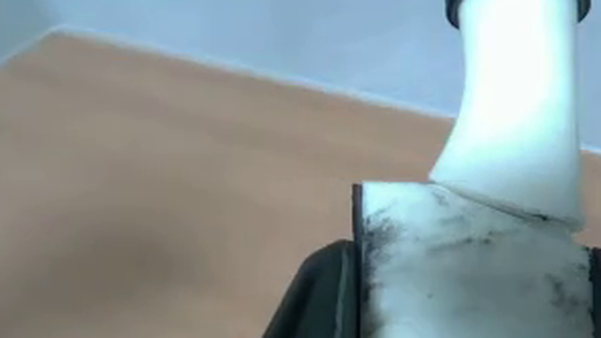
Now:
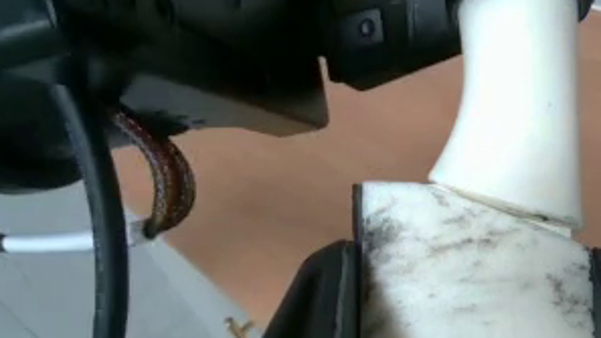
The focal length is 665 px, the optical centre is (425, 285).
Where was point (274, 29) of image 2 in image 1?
out of view
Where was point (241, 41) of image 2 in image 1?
out of view
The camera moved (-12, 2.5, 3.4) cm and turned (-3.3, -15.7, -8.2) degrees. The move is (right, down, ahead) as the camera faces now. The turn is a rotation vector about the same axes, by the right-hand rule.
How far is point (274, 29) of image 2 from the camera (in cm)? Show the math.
Match in image 1: out of view, so can't triangulate
Depth ≈ 21.9 cm
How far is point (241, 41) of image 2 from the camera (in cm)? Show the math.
Match in image 1: out of view, so can't triangulate
Depth ≈ 19.8 cm
